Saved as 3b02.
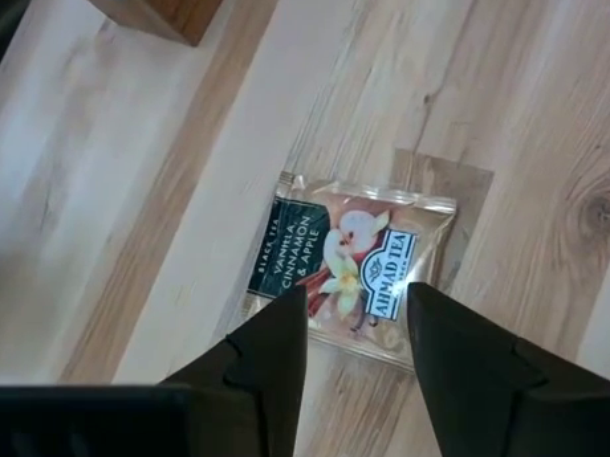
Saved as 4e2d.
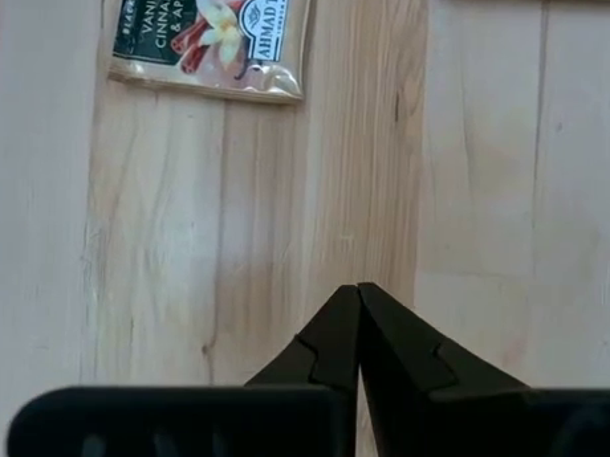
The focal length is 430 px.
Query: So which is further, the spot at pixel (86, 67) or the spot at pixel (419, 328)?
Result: spot at pixel (86, 67)
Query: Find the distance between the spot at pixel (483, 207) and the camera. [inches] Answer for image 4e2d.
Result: 6.4
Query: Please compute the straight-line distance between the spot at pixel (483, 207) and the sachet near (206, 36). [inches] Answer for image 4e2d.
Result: 5.0
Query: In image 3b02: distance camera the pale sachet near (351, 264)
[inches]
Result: 6.5
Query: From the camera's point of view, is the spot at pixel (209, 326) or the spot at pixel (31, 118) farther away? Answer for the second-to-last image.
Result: spot at pixel (31, 118)
